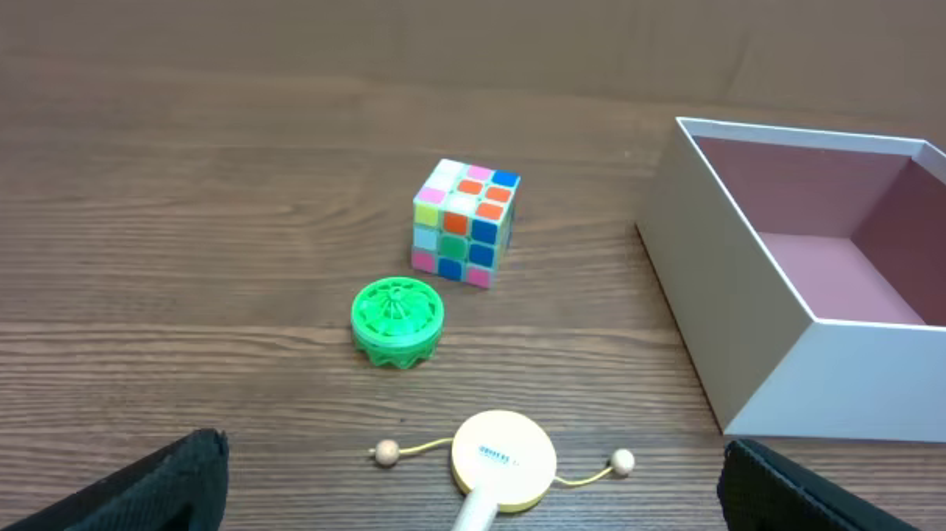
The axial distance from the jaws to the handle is 7.3 cm.
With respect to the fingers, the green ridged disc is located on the left.
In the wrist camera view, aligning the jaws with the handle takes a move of 0.2 cm left and 11.4 cm down.
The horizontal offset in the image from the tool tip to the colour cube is 0.6 cm left.
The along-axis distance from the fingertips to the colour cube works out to 21.8 cm.
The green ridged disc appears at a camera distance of 27.9 cm.
